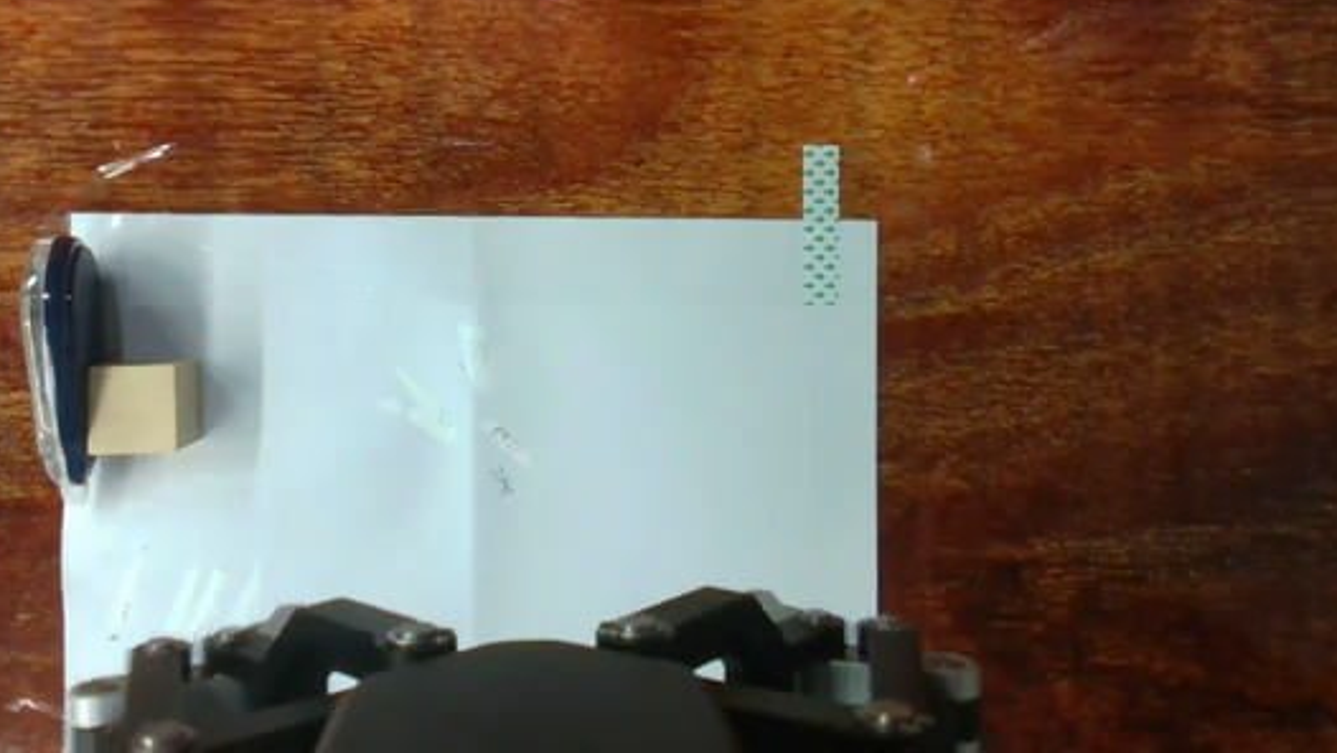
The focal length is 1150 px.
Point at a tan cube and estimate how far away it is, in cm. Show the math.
Location: (141, 395)
Opposite edges: (144, 365), (144, 454)
Apparent size = 454 − 365 = 89 px
Real size ≈ 3.0 cm
Distance = focal length × real size ÷ apparent size = 1150 × 3.0 ÷ 89 = 38.8 cm
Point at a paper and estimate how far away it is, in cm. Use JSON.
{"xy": [542, 408], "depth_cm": 42.5}
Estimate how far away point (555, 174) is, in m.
0.426
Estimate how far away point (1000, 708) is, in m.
0.427
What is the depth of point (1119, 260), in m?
0.429
